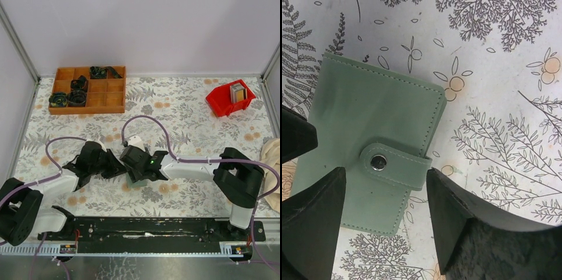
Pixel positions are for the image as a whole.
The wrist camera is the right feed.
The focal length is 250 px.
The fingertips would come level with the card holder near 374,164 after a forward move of 0.6 cm.
